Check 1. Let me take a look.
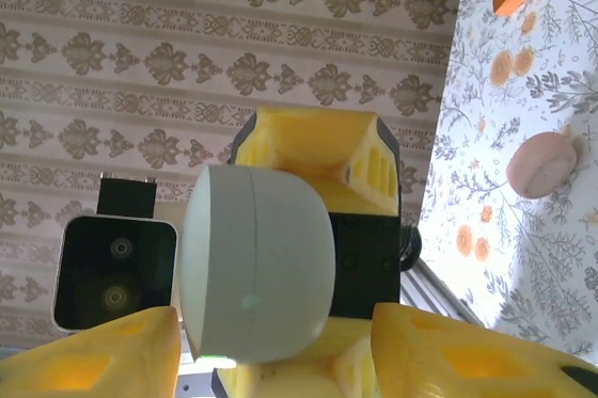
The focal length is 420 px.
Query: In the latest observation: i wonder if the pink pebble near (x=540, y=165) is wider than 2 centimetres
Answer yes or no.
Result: Yes.
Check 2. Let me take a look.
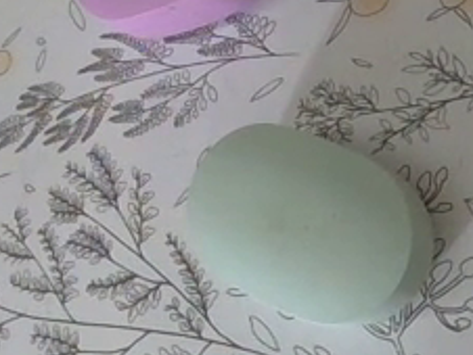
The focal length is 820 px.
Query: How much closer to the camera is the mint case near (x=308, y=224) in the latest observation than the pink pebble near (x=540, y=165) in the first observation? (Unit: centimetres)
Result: 14.7
